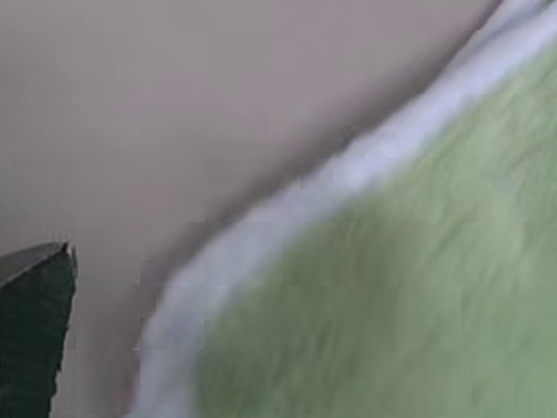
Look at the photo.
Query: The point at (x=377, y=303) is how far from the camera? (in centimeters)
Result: 15.2 cm.
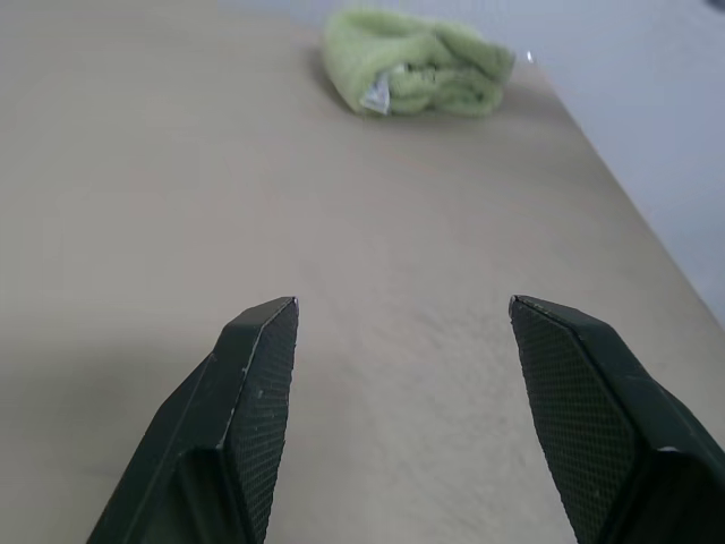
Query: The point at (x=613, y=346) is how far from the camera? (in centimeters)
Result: 7.2 cm.
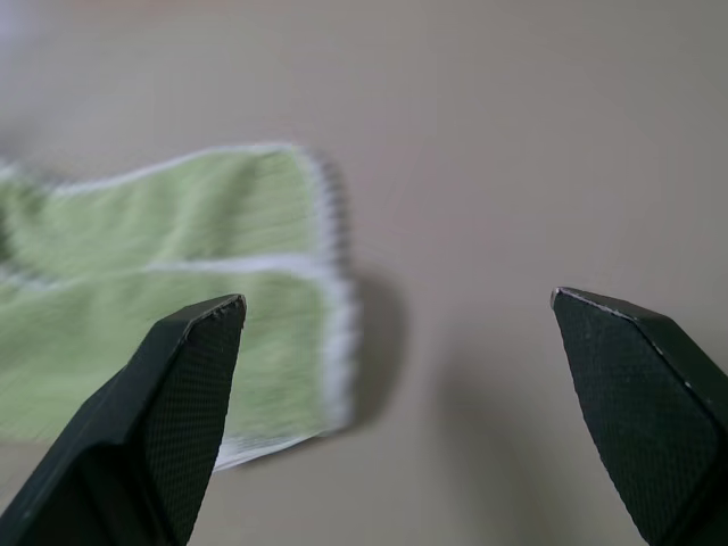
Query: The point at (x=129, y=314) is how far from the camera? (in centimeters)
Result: 16.4 cm.
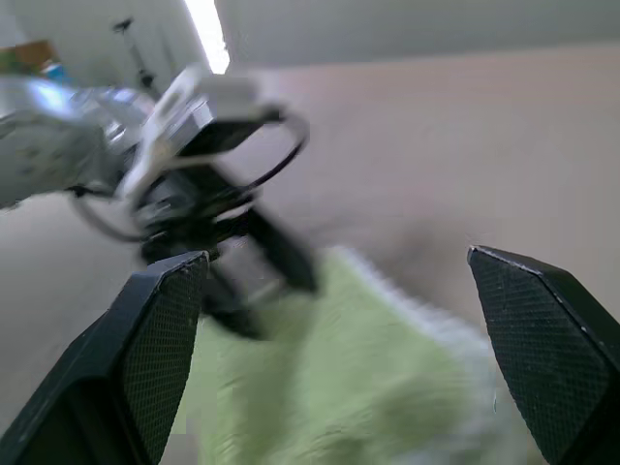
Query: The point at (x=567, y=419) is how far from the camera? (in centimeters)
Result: 6.5 cm.
